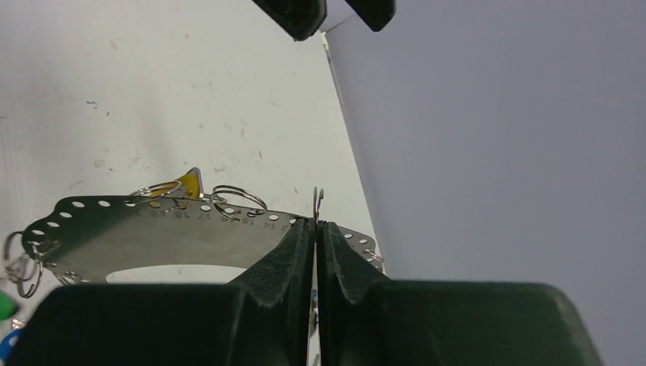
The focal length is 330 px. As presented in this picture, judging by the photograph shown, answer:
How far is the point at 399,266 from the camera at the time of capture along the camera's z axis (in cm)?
81.7

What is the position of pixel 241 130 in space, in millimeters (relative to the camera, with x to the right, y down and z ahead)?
(-118, -77, 494)

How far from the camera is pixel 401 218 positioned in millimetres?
799

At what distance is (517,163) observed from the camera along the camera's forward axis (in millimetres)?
666

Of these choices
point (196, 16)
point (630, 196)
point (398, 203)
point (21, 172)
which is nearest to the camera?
point (21, 172)

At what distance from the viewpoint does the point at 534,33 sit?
65.0 cm

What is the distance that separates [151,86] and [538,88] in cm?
68.4

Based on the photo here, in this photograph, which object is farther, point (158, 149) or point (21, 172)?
point (158, 149)

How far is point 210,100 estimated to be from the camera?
0.459 m

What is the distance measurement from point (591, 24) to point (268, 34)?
0.602 m

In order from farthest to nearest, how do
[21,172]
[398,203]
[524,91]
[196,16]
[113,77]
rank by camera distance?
[398,203] → [524,91] → [196,16] → [113,77] → [21,172]

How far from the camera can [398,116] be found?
0.810 meters

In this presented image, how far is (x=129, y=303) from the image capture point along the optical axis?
1.26 inches

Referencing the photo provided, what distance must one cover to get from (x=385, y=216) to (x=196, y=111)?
540 mm

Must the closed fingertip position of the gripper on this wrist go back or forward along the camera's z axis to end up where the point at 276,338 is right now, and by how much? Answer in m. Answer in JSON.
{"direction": "back", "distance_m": 0.096}

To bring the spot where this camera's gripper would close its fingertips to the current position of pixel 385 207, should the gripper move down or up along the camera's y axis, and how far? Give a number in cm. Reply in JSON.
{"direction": "down", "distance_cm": 4.2}

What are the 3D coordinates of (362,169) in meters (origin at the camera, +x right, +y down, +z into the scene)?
(0.108, -0.033, 0.858)

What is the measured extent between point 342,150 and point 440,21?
37.3 centimetres

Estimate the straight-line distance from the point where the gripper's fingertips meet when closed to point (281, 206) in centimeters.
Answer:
37.6

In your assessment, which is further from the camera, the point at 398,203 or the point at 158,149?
the point at 398,203

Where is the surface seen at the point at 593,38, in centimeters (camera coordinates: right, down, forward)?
(49.8, -26.3, 59.6)

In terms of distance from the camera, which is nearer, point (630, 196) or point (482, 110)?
point (630, 196)

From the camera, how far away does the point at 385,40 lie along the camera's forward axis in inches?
32.68

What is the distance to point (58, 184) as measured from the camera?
0.896 feet

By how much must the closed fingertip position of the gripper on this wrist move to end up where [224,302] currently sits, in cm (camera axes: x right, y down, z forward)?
(-0.7, -0.6, -11.5)

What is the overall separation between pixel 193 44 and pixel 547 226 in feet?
2.304

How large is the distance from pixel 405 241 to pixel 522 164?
0.985 ft
